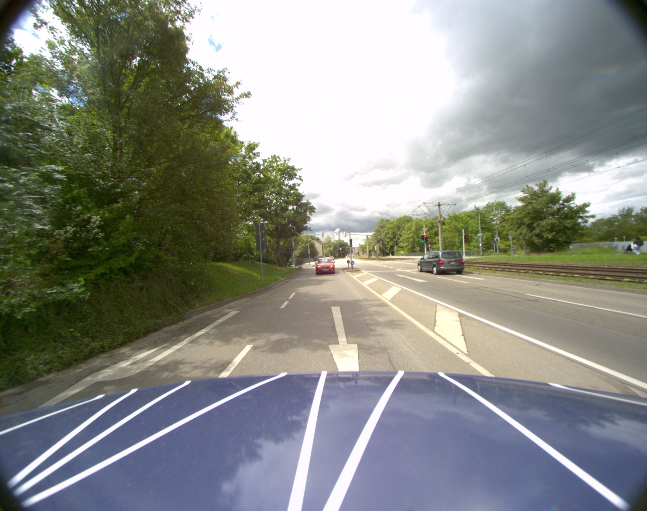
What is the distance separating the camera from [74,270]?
15.2 ft

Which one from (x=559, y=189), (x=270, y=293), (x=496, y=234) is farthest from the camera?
(x=496, y=234)

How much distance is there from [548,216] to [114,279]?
42.0m

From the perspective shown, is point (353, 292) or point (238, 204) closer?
point (238, 204)

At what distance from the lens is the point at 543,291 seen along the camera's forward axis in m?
8.71

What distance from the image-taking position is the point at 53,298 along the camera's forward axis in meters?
3.89

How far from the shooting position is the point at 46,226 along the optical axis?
4402 millimetres

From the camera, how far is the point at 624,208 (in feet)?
149

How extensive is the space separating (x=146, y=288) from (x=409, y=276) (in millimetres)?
14665

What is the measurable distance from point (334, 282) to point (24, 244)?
12167 mm

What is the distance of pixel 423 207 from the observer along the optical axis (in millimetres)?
28561

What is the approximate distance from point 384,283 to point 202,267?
8.90m

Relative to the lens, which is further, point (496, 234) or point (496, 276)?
point (496, 234)

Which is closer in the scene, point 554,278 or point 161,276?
point 161,276

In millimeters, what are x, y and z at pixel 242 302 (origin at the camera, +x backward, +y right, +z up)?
(-9183, -3305, -1797)

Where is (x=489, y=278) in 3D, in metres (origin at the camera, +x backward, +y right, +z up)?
(-13.08, 9.50, -1.18)

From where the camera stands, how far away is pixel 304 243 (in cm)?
7138

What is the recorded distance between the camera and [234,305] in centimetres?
864

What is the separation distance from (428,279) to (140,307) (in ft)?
44.5

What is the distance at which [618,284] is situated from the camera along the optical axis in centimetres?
920

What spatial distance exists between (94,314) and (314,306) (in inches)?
209

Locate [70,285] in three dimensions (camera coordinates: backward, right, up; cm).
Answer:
(-448, -502, -54)

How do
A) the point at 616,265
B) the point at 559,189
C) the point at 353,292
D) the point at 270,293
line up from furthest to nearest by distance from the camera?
the point at 559,189, the point at 616,265, the point at 270,293, the point at 353,292
